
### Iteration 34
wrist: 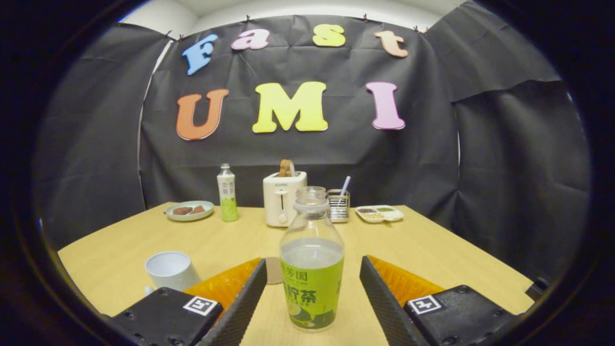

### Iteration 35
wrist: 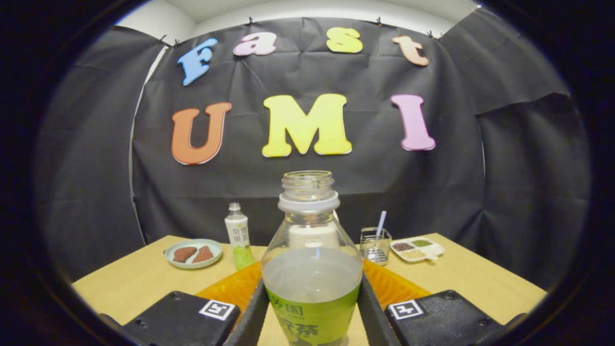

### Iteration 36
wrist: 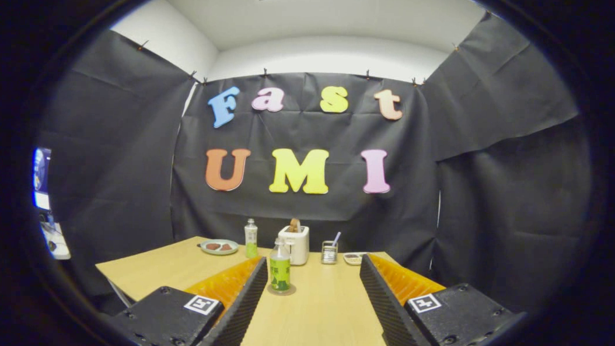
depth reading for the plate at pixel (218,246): 81.9 centimeters
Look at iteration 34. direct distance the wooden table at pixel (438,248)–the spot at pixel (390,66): 98.0 centimeters
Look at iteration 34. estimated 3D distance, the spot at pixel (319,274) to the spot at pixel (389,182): 75.9 centimeters
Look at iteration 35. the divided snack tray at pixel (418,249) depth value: 45.9 centimeters
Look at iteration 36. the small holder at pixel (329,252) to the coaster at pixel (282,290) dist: 36.7 centimeters
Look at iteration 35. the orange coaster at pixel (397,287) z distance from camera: 8.2 centimeters
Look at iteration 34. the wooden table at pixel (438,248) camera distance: 32.9 centimeters
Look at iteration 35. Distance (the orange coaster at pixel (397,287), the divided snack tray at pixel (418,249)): 50.9 centimeters
